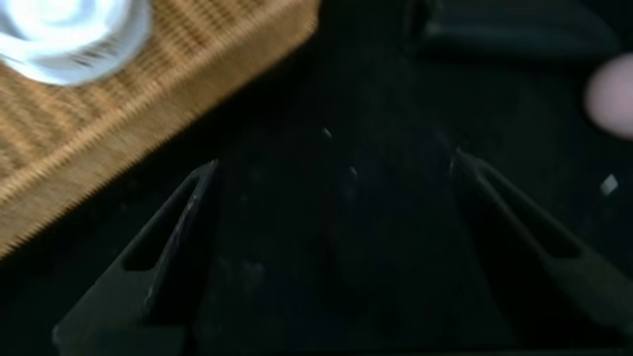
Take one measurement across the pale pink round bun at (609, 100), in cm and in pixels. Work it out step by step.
Physical size ~ 6.1 cm
Edge pixels: (609, 61), (609, 132)
Apparent size = 132 - 61 = 71 px
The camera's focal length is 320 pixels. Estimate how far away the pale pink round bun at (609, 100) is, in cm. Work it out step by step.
Distance = focal length * physical size / apparent size = 320 * 6.1 / 71 = 27.5 cm
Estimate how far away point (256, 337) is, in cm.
22.7
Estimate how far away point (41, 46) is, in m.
0.195
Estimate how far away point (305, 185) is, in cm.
24.5
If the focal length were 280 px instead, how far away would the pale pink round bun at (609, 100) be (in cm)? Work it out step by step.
Distance = focal length * physical size / apparent size = 280 * 6.1 / 71 = 24.1 cm
